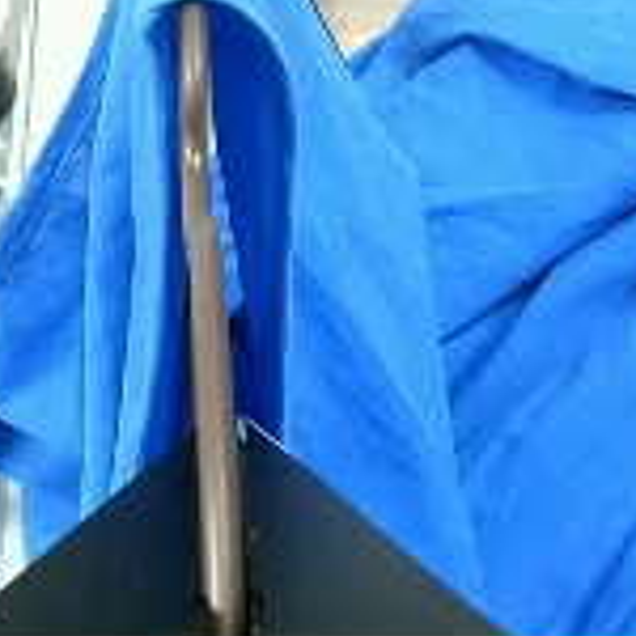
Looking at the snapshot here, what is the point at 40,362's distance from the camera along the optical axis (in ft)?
1.131

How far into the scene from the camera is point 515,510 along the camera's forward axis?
346mm

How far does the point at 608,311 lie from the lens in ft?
1.287

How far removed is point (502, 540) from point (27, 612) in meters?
0.258

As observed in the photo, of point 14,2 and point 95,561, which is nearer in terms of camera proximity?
point 95,561

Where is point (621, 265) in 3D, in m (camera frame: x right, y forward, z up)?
(0.121, 0.404, 0.021)

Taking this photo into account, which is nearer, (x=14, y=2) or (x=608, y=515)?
(x=608, y=515)

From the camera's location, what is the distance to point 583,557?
1.096ft

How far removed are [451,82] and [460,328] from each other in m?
0.134

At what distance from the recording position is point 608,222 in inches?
16.63

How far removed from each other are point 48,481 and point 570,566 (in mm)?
205

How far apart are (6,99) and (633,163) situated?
16.03 inches

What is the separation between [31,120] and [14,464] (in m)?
0.320

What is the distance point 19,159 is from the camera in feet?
1.993

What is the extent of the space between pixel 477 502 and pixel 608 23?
264mm

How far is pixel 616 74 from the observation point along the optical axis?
46.1cm

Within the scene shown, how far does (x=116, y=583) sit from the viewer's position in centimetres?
11.0

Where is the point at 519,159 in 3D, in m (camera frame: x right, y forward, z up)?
(0.089, 0.445, 0.071)

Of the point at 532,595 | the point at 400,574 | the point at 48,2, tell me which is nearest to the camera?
the point at 400,574

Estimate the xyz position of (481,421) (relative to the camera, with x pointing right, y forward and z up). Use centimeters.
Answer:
(6.2, 37.6, -4.0)

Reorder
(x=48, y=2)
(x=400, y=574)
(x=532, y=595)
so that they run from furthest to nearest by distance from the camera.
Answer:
(x=48, y=2)
(x=532, y=595)
(x=400, y=574)

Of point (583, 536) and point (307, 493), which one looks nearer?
point (307, 493)

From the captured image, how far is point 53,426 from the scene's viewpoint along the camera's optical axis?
353mm
